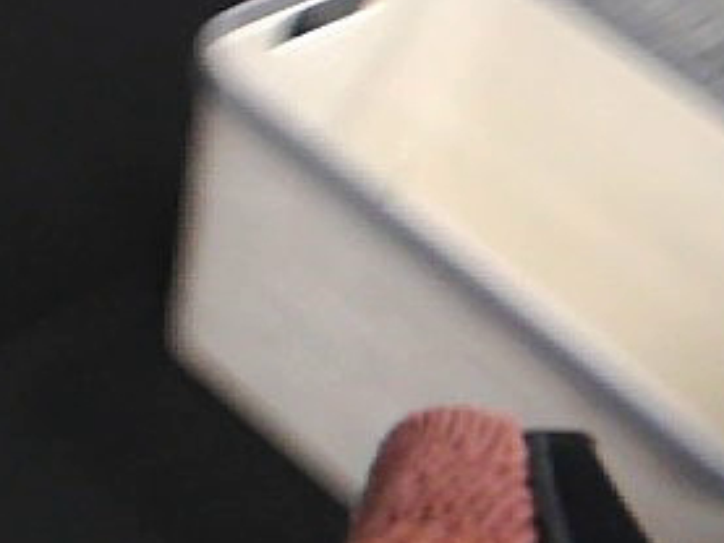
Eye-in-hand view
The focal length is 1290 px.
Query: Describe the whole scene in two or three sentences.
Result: A pale, straight-sided bin with a rounded rim and a slot-like opening at one end fills much of the view, blurred as if by motion. At the bottom edge are a ribbed, reddish-pink fingertip and a black part beside it, likely belonging to the gripper. The area to the left is very dark, and a grey surface shows in the top right corner.
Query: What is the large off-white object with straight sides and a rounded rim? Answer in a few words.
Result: A plastic bin or box
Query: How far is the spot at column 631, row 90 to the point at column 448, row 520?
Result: ~26.7 inches
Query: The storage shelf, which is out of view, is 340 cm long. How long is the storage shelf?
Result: The storage shelf is 340 cm long.
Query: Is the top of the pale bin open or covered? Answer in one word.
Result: Open
